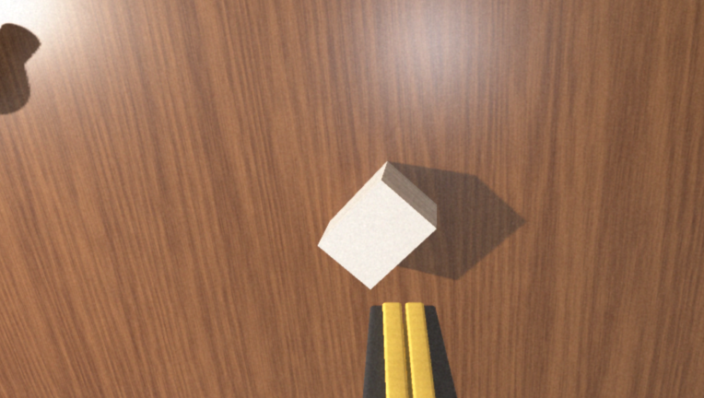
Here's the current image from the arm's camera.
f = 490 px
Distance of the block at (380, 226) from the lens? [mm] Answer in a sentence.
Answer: The block at (380, 226) appears at a camera distance of 171 millimeters.
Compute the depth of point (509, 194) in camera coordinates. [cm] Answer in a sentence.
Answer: Seen from the camera, point (509, 194) lies at a depth of 18.1 centimeters.
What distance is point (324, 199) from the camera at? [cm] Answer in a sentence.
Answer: The range from the camera to point (324, 199) is 19.5 centimeters.
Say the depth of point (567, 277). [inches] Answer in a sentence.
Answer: The distance from the camera to point (567, 277) is 7.5 inches.
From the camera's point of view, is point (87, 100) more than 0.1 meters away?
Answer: yes
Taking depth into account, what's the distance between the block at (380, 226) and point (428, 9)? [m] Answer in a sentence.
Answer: The straight-line distance between the block at (380, 226) and point (428, 9) is 0.074 meters.
